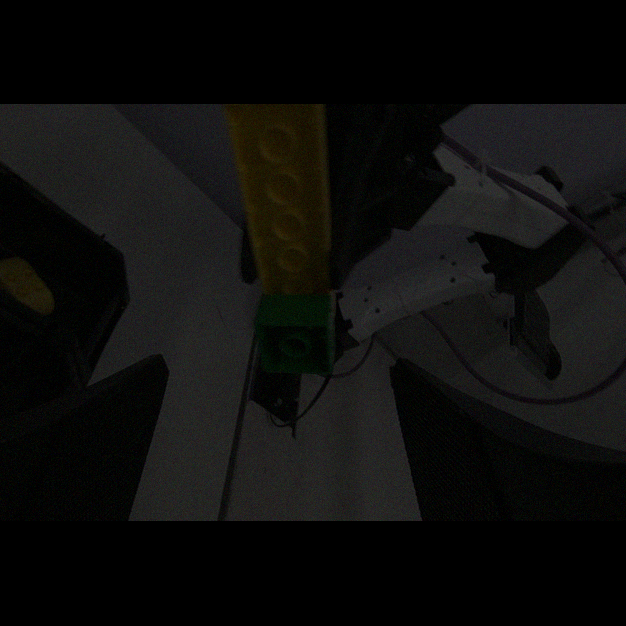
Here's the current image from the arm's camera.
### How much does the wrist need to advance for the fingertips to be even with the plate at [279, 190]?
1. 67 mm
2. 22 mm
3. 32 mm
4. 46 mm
4

